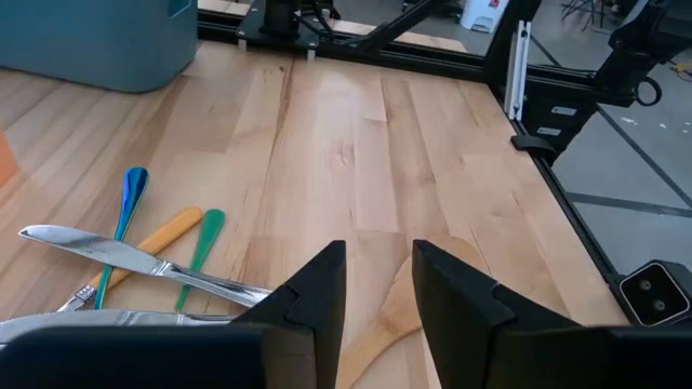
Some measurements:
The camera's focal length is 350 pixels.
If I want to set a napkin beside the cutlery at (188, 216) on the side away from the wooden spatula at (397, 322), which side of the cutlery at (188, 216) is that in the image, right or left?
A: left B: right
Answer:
A
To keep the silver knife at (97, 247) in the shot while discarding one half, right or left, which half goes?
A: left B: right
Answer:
B
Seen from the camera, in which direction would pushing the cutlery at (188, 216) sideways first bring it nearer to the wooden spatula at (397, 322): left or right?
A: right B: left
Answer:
A
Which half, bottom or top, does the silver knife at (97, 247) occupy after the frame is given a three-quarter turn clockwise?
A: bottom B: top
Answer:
A
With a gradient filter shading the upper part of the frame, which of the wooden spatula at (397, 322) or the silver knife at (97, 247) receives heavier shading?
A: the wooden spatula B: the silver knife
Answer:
B
